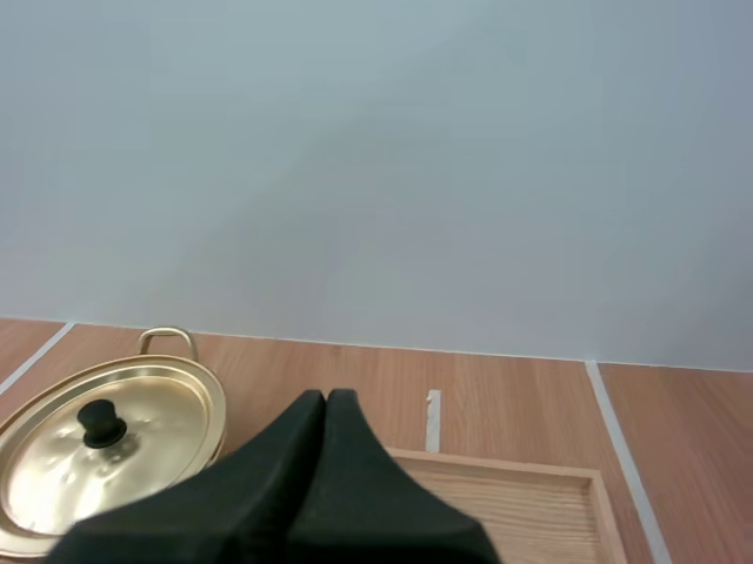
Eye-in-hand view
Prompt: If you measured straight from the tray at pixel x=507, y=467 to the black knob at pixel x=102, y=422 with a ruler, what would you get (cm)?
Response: 29.7 cm.

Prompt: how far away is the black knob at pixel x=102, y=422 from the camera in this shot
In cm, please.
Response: 30.8 cm.

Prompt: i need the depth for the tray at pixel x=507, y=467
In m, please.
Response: 0.355 m.

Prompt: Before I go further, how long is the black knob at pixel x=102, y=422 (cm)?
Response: 3.3 cm.

